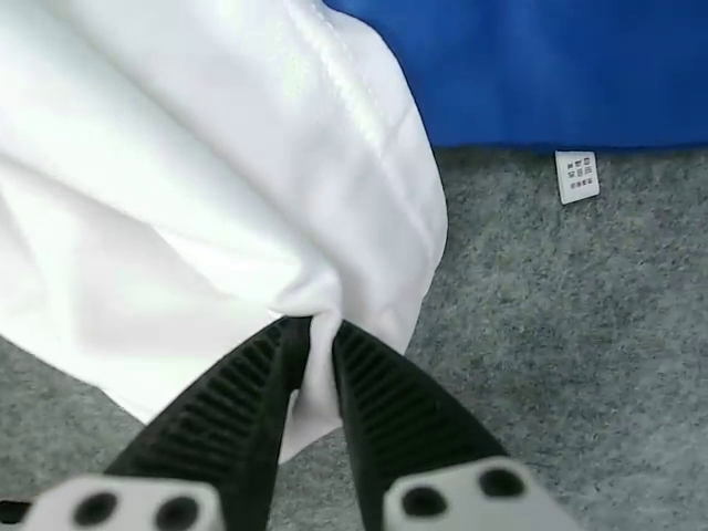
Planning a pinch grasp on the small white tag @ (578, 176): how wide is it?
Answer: 13 millimeters
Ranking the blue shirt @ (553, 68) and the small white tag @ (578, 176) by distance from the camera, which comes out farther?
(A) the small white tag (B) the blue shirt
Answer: A
